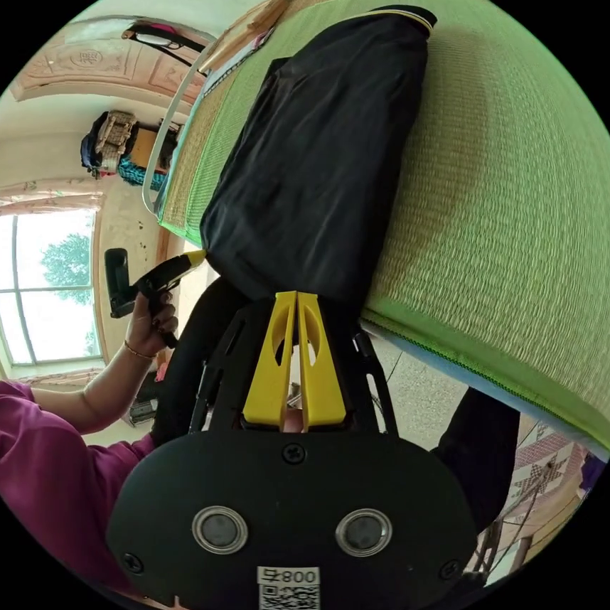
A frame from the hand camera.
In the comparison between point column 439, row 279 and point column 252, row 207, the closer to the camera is point column 439, row 279.
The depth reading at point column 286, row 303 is eleven centimetres.
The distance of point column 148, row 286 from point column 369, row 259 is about twenty-seven centimetres.
